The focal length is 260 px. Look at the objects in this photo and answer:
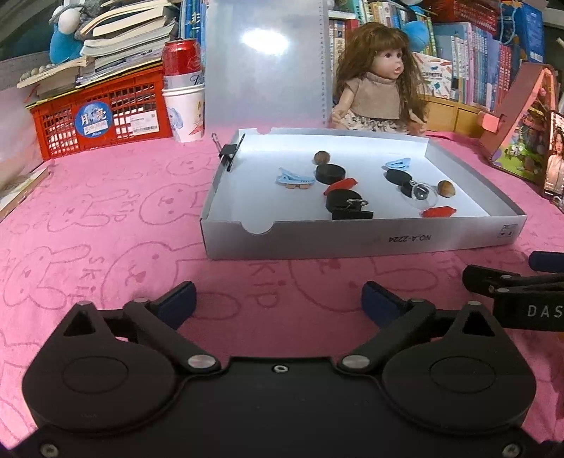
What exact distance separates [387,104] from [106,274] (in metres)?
0.481

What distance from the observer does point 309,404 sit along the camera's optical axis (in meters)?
0.046

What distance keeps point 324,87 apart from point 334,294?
37.7cm

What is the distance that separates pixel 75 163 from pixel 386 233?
52.1 centimetres

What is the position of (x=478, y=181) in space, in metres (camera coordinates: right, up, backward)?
(0.242, 0.049, -0.251)

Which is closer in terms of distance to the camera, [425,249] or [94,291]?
[94,291]

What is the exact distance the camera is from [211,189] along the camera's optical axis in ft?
0.656

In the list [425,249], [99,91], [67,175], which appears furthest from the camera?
[99,91]

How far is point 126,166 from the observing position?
1.122 ft

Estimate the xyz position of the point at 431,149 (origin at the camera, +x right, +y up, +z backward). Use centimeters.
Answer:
(23.5, 11.2, -34.9)

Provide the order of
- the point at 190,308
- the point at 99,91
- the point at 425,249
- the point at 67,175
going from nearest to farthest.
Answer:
the point at 190,308 < the point at 425,249 < the point at 67,175 < the point at 99,91

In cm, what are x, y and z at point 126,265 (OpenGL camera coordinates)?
(-11.8, -3.3, -17.5)

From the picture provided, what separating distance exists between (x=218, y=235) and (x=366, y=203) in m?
0.143

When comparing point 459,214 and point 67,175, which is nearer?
point 459,214

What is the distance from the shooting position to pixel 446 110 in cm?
48.4

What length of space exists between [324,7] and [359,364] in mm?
533

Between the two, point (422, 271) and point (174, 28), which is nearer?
point (422, 271)

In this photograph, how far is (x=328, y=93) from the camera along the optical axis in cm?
41.3

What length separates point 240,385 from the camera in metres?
0.051

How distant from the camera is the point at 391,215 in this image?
232 millimetres

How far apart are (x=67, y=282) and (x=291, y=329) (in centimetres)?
17.7

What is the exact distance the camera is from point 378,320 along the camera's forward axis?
118 millimetres

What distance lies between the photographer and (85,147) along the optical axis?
1.456ft
